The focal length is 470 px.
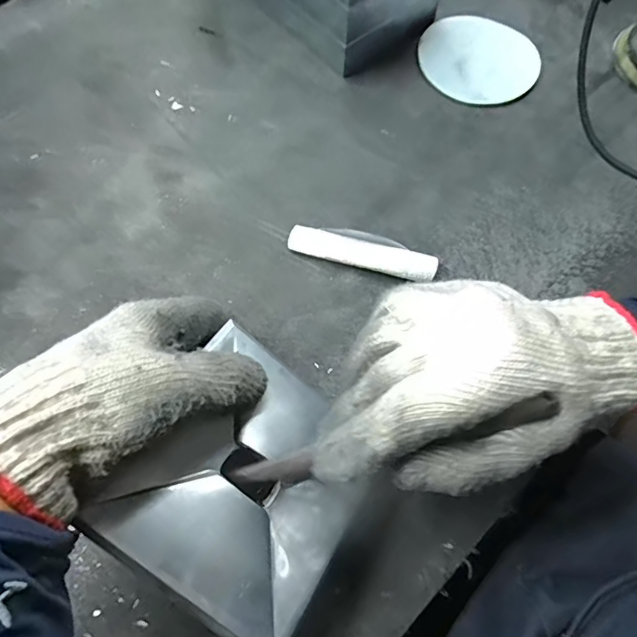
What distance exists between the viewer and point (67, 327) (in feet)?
1.158

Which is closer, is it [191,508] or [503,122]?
[191,508]

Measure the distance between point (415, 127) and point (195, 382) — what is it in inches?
13.15

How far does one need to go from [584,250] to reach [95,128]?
441 mm

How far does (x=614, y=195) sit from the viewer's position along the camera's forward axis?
40.9cm

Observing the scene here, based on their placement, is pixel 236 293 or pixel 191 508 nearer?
pixel 191 508

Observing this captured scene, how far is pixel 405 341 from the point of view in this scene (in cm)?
23.3

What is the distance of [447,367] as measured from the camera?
20.9 centimetres

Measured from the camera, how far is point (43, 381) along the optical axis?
191 millimetres

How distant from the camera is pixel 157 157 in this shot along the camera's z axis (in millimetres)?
415

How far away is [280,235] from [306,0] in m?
0.228

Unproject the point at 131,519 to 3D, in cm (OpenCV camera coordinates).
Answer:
(-8.8, 9.5, 21.9)

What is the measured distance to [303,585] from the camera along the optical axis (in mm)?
243

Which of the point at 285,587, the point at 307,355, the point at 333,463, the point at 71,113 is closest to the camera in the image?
the point at 333,463

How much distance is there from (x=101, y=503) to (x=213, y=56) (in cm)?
42.6

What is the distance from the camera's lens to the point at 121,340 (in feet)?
0.714

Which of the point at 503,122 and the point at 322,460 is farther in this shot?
the point at 503,122

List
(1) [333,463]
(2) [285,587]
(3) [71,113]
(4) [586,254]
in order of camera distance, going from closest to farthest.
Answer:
1. (1) [333,463]
2. (2) [285,587]
3. (4) [586,254]
4. (3) [71,113]

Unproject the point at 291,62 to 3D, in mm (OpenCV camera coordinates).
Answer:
(-26, -250, 461)

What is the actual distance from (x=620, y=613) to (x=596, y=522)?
70 mm

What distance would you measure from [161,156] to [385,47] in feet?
0.791

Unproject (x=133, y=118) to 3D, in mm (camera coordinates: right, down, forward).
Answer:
(-169, -182, 431)

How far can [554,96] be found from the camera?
17.88 inches
